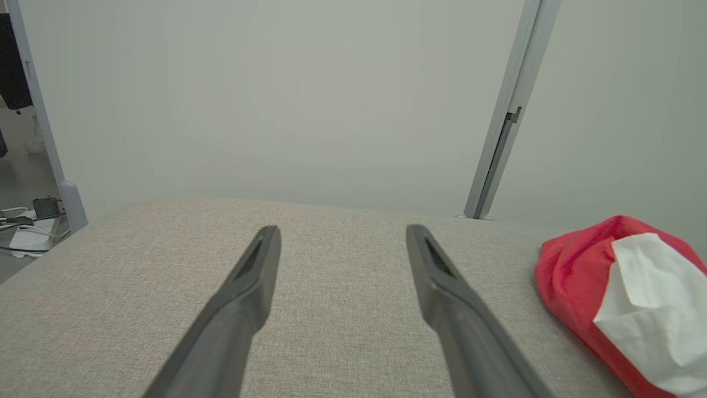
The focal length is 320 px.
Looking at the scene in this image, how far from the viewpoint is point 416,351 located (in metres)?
0.242

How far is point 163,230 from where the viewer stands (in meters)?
0.372

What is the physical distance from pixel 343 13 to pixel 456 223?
1.441 ft

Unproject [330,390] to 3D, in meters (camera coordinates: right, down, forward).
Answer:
(-0.015, 0.126, 0.211)

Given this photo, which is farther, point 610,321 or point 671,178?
point 671,178

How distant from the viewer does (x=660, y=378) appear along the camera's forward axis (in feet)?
0.623

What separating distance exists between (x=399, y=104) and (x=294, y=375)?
565mm

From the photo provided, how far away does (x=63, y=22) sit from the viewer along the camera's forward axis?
55.6 cm

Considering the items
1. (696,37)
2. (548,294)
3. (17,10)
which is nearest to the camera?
(548,294)

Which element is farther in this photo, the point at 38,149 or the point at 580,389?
the point at 38,149

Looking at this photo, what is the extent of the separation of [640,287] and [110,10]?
0.843 metres

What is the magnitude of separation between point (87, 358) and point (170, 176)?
1.898 ft

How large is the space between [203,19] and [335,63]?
0.260 metres

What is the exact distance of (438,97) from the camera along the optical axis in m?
0.663

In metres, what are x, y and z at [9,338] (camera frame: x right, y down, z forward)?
(-0.258, 0.105, 0.224)

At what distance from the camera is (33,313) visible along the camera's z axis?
247 millimetres

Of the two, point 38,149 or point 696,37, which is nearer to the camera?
point 696,37

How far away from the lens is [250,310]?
3.03 inches

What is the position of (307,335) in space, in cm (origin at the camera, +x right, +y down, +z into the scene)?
(-3.6, 10.5, 24.6)

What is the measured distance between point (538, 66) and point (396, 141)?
32.5 centimetres

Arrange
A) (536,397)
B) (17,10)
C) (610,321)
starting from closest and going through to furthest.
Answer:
(536,397), (610,321), (17,10)

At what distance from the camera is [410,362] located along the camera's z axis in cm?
23.4

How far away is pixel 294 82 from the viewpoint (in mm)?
640
